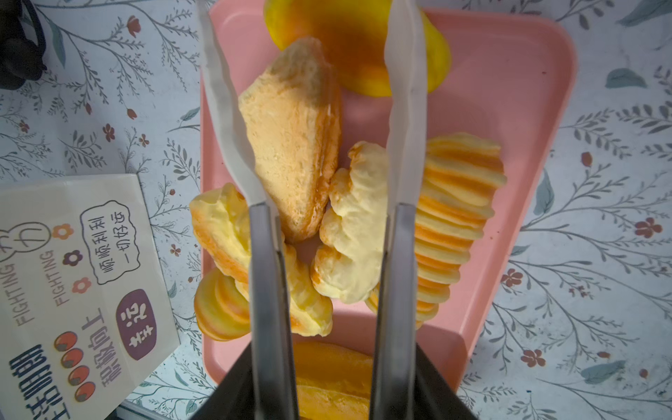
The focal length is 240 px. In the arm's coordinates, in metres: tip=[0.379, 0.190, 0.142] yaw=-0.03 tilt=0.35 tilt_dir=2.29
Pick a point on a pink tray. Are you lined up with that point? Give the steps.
Pink tray: pixel (500, 98)
Spot straight below the gripper: (354, 263)
Gap right in the image ≈ 0.093 m
Gap up in the image ≈ 0.102 m
Image right, in the arm's axes = (cos(yaw), sin(yaw)) = (cos(-0.03), sin(-0.03)) = (1.000, -0.030)
Image up, in the arm's axes = (-sin(yaw), cos(yaw)) = (0.030, 1.000)
Move = gap right × image right + gap up × image up = 0.093 × (1.000, -0.030) + 0.102 × (0.030, 1.000) = (0.096, 0.099) m
Goal = tip + move = (0.379, 0.190) + (0.096, 0.099) = (0.475, 0.289) m
Distance to move = √(0.096² + 0.099²) = 0.138 m
Lined up (within 0.02 m)? 0.138 ≥ 0.02, so no
